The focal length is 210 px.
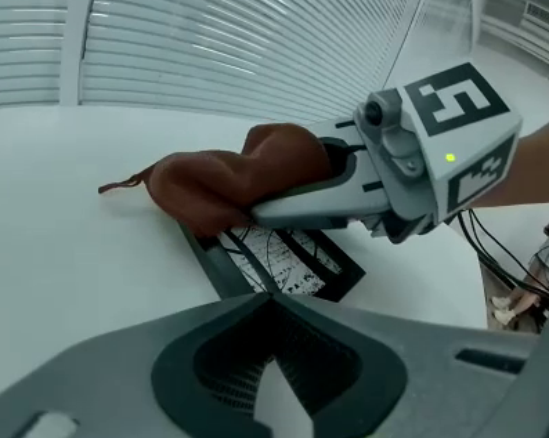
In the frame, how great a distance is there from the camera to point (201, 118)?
1.258 ft

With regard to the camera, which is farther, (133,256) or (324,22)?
(324,22)

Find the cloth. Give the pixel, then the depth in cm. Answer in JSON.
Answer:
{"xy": [235, 177], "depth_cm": 15.0}

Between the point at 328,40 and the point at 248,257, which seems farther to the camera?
the point at 328,40

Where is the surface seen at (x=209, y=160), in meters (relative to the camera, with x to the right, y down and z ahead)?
(-0.047, -0.041, 0.142)

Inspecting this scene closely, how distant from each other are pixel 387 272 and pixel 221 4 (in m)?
0.553

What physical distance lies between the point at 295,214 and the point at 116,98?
42.2 centimetres

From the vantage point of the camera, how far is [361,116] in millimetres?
148

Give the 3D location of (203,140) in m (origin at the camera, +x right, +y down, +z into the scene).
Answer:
(-0.112, -0.123, 0.304)

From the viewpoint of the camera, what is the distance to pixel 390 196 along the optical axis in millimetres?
126

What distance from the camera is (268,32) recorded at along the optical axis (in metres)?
0.381

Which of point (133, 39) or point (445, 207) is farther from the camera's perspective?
point (133, 39)

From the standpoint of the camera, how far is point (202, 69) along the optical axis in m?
0.368

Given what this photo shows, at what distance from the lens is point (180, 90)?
373 mm

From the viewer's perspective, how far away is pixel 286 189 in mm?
162

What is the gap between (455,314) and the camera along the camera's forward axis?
0.709 feet

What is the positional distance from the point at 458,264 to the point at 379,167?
0.346 m

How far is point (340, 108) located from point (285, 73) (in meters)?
0.314
